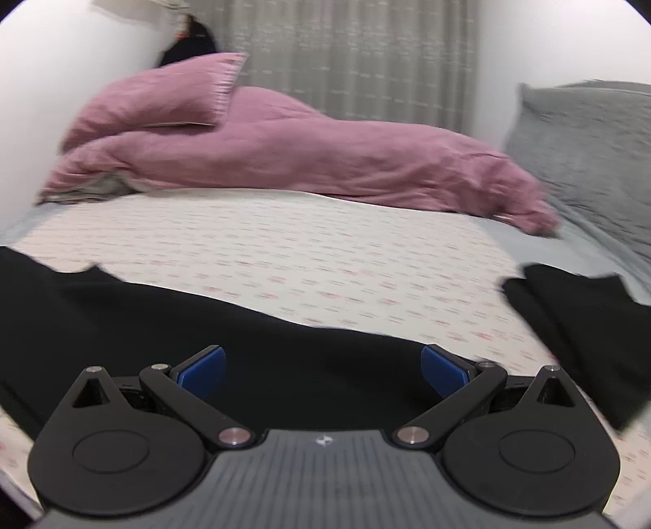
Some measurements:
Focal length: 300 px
Question: Looking at this photo, would you say the spot at (399,86) is nearer to the camera than the spot at (329,285)?
(A) Yes (B) No
Answer: B

Question: Between the spot at (424,297) and the spot at (461,73), which is nearer the lens?
(A) the spot at (461,73) (B) the spot at (424,297)
Answer: B

Question: how far away is the spot at (481,324) from the camera in this shot
(A) 0.33 metres (B) 0.20 metres
Answer: A

Question: Next, the distance between the spot at (399,86) and the spot at (329,285).
(A) 0.22 metres (B) 2.34 metres (C) 1.07 metres (D) 0.49 metres
Answer: B

Question: For the spot at (558,302) and the spot at (232,85), whose distance to the camera is larger?
(A) the spot at (558,302) (B) the spot at (232,85)
Answer: B

Question: Can you measure the spot at (558,302) to the spot at (461,73)?
(A) 10.10 metres (B) 2.47 metres (C) 3.95 metres (D) 6.32 metres
Answer: B

